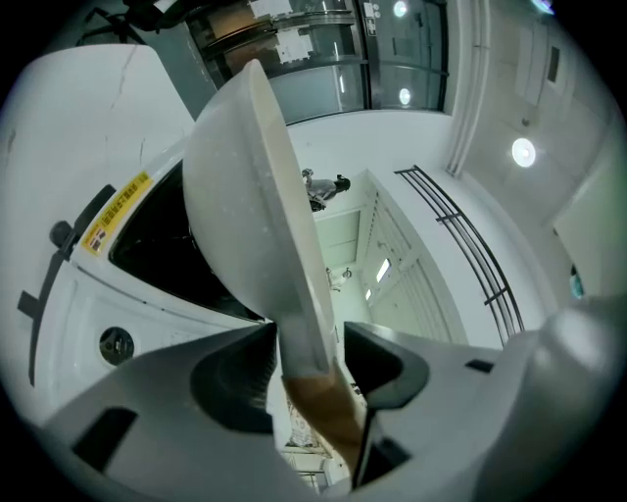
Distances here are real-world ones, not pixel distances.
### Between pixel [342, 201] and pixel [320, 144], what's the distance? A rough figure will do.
Approx. 1.5 meters.

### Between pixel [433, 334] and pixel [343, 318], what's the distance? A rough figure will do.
Approx. 4.1 meters.

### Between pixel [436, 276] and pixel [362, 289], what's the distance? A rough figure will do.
Approx. 4.8 meters.

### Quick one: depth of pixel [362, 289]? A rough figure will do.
Approx. 6.2 meters.

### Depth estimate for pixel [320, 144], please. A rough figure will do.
Approx. 2.3 meters.

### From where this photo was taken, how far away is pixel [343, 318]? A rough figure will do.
Approx. 5.8 meters.

